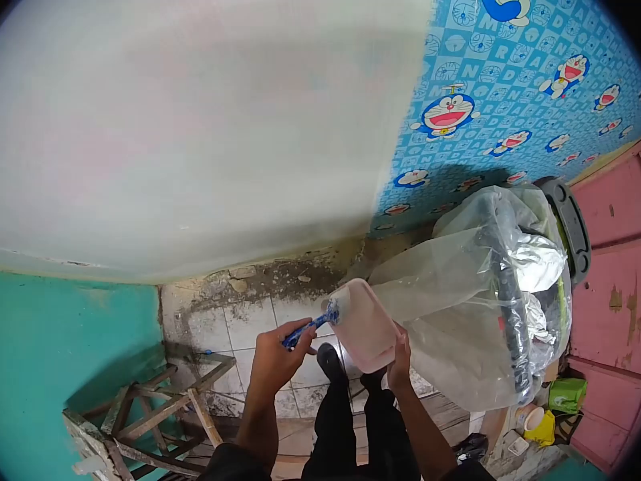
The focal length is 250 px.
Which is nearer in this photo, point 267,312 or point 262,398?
point 262,398

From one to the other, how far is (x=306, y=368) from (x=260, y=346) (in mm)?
1000

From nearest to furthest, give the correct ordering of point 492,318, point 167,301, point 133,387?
point 492,318, point 133,387, point 167,301

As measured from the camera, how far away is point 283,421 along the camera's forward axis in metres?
1.116

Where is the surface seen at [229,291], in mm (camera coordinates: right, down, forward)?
(-512, 284, 1307)

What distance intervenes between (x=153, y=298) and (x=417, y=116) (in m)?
1.606

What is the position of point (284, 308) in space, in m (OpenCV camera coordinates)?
(-0.191, 0.359, 1.260)

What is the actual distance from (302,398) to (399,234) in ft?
3.399

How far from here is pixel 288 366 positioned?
31.9cm

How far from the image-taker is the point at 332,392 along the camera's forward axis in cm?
99.2

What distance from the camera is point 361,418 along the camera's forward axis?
41.31 inches

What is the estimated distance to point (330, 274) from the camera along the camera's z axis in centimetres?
126.8

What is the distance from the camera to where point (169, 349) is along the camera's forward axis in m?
1.291

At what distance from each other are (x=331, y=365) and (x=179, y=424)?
1.190 m

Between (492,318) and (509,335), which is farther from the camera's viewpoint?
(492,318)

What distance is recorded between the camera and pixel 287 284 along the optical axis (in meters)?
1.282

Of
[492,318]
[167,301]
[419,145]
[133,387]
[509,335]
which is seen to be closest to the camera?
[509,335]

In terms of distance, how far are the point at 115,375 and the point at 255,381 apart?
1.200 m

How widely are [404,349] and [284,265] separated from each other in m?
0.937

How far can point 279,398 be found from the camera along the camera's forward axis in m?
1.170

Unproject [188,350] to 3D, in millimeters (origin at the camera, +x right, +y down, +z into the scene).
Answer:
(-838, 696, 1295)

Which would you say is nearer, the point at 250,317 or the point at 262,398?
the point at 262,398

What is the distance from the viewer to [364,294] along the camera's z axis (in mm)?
534
